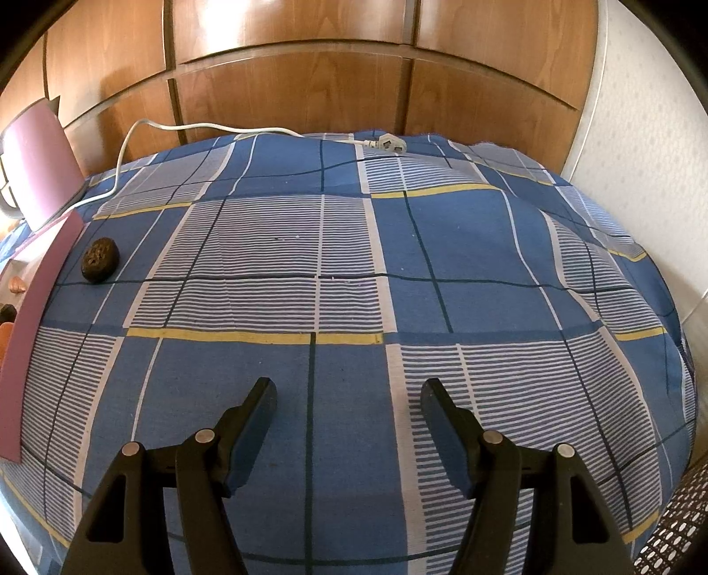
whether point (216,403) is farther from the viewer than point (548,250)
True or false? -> False
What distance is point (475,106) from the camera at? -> 32.9 centimetres
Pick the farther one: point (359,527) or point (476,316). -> Point (476,316)
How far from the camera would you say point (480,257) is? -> 19.1 centimetres
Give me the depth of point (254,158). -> 28.0 centimetres
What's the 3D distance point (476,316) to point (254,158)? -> 29.6 centimetres
